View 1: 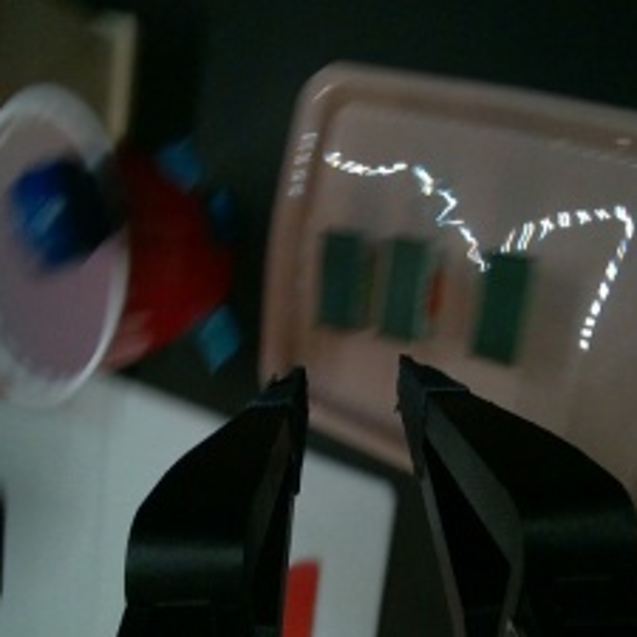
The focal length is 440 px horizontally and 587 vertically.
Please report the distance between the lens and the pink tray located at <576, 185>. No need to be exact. approximately 0.20 m
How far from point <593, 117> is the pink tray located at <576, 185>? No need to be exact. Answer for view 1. approximately 0.02 m
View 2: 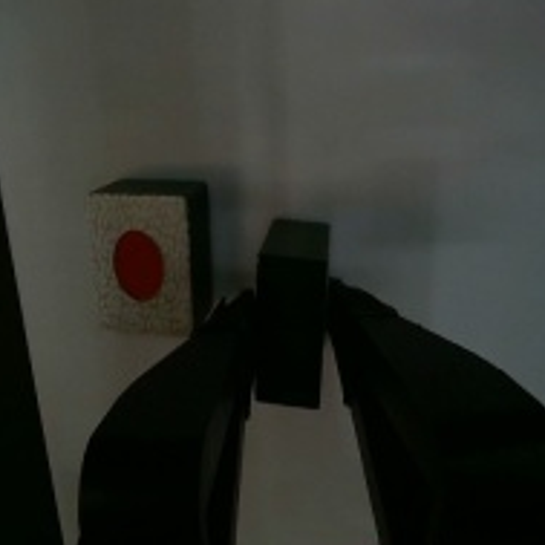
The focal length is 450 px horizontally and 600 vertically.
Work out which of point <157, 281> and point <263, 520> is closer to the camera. point <157, 281>
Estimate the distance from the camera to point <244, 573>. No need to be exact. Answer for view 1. approximately 0.07 m
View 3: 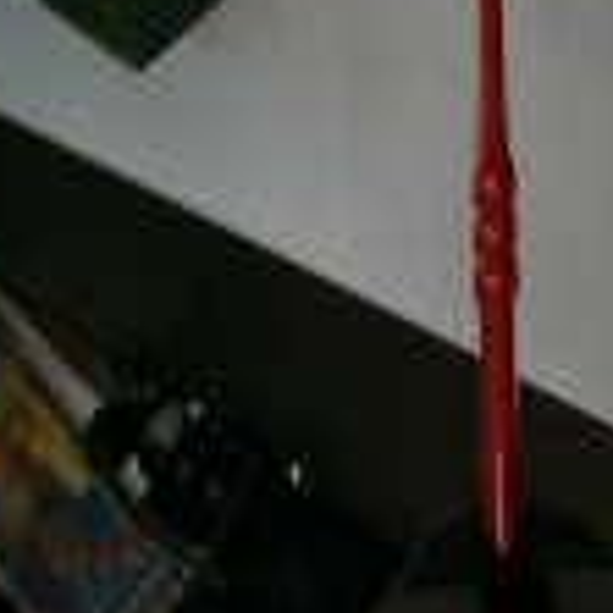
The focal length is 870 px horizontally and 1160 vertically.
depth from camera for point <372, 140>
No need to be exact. approximately 0.26 m
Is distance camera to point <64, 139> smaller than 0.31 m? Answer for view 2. yep
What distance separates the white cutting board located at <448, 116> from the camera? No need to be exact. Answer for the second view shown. approximately 0.14 m
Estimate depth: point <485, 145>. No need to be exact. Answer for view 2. approximately 0.14 m
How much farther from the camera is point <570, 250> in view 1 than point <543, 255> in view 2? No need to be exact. 0.06 m
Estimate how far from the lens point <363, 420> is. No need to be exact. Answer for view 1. approximately 0.25 m
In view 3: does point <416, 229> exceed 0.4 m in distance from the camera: nope
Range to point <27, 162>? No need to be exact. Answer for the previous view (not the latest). approximately 0.16 m
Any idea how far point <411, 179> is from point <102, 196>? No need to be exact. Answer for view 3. approximately 0.17 m
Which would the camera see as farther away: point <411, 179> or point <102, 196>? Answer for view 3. point <102, 196>
